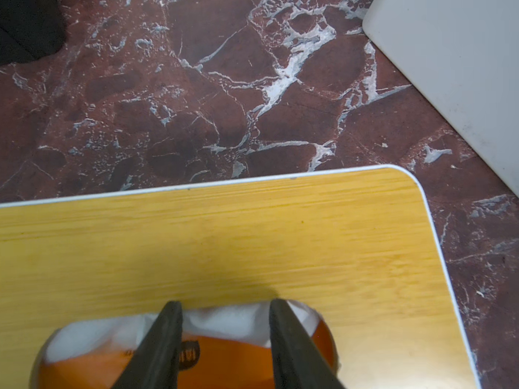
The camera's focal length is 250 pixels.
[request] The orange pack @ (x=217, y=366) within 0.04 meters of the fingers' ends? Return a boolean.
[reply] True
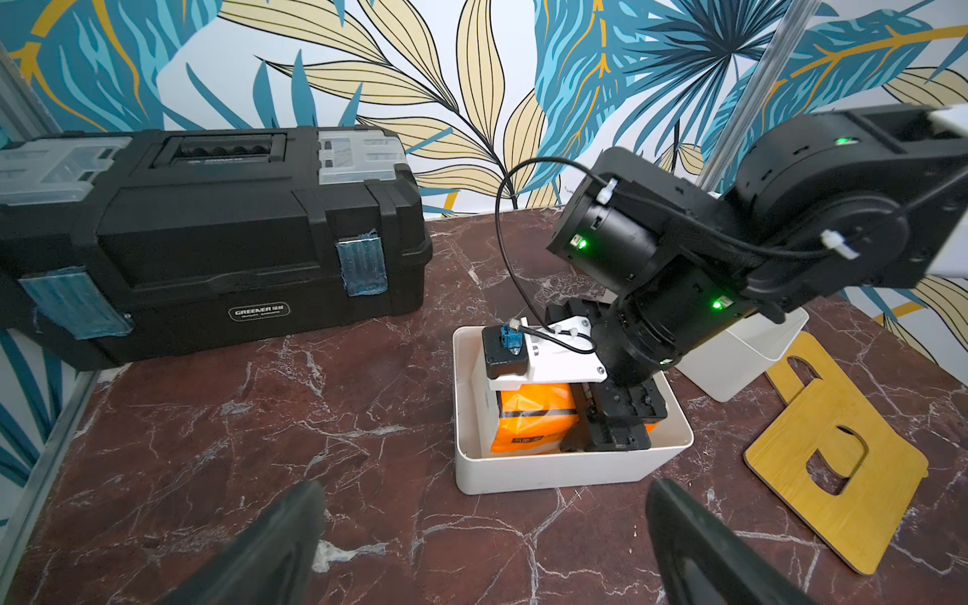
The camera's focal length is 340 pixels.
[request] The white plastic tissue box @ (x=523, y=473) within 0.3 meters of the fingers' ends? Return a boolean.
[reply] True
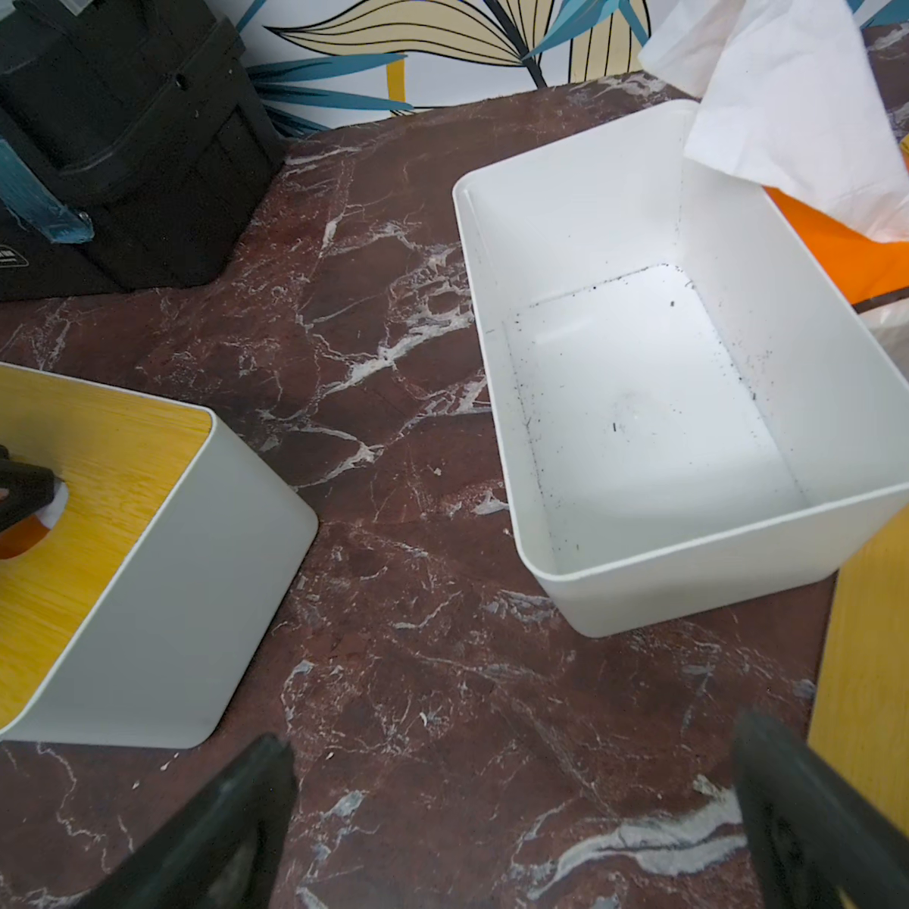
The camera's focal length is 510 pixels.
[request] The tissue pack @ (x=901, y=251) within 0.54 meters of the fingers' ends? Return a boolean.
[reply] True
